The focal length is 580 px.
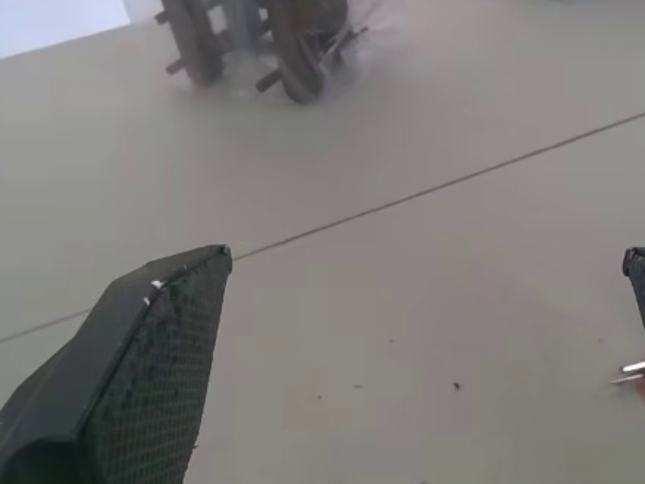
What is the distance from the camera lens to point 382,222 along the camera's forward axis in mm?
284

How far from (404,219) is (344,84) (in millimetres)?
169

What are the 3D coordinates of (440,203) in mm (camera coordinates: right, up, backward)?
(59, 19, -287)

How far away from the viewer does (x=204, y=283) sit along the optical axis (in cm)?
9.2

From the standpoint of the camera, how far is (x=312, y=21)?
397 mm

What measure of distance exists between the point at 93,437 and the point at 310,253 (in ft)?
0.714

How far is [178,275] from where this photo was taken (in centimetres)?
8.3

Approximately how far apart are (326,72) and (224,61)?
0.079 m

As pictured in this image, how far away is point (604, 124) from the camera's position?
0.312 m

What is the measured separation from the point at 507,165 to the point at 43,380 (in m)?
0.275

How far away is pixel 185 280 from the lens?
0.275ft

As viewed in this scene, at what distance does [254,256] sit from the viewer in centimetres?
28.3

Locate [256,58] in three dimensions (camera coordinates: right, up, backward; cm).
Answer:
(-4.8, 13.3, -42.0)

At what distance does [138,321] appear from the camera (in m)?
0.070

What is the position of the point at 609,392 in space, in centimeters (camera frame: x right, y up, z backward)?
(9.4, -5.0, -18.4)

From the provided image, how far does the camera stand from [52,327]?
0.277 m
